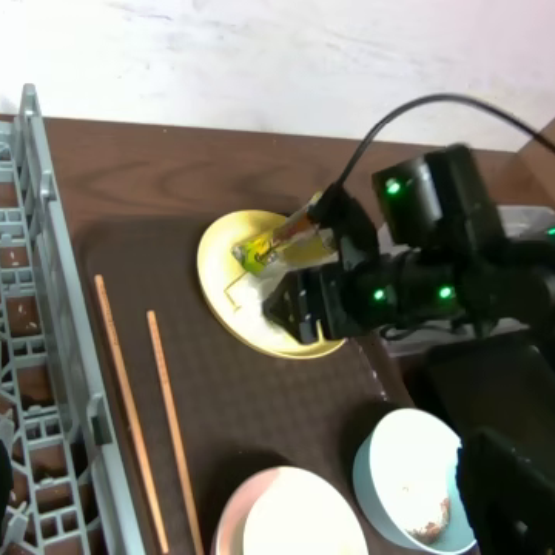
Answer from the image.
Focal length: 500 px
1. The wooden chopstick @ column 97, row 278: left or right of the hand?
Left.
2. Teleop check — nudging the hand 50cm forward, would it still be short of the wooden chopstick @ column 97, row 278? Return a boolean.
False
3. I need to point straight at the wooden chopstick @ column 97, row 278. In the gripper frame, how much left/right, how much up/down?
Left: 11.9cm, down: 13.1cm.
